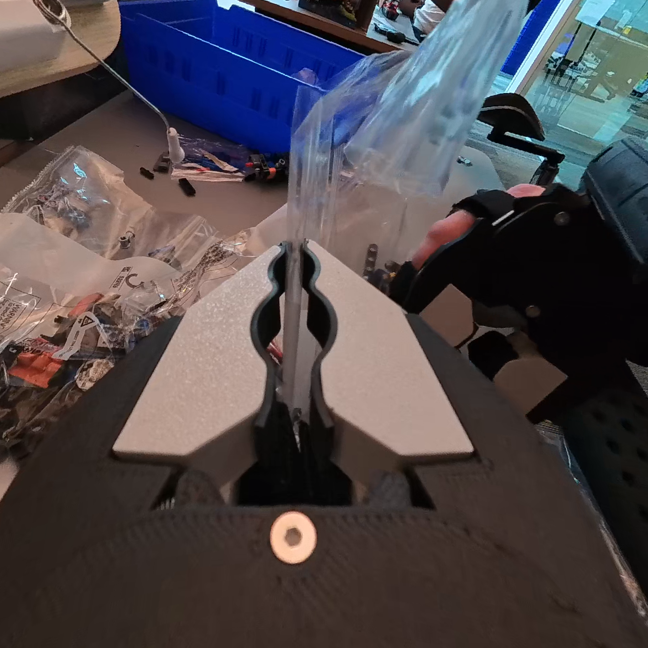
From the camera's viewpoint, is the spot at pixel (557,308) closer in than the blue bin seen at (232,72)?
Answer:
yep
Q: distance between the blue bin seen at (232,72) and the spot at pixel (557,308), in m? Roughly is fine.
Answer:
0.39 m
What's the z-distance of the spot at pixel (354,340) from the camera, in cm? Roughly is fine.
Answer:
9 cm
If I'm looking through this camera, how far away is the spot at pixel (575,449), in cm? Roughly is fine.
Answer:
29 cm
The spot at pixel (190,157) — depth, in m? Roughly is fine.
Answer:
0.39 m
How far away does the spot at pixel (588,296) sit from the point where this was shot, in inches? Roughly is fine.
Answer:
7 in
